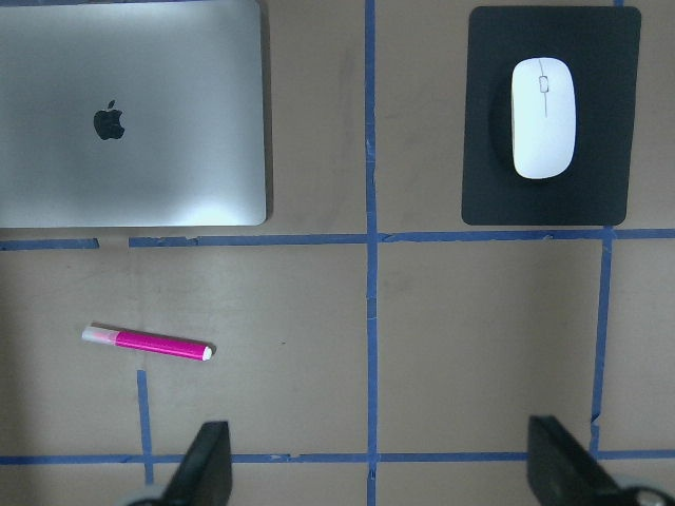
<question>How far in the gripper's pointing direction does the notebook at pixel x=137, y=116 lie beyond the fingertips? Round it.</question>
<answer>Around 0.32 m.</answer>
<question>With respect to the gripper, is the mouse at pixel x=543, y=116 located on the left or on the right?</question>
<answer>Right.</answer>
<question>At what distance from the camera does the mouse at pixel x=543, y=116 appear? Round it.</question>
<answer>Around 0.45 m.</answer>
<question>How far must the end effector travel sideways and vertically to aim directly at the notebook at pixel x=137, y=116? Round it.</question>
<answer>Left 0.21 m, up 0.16 m.</answer>
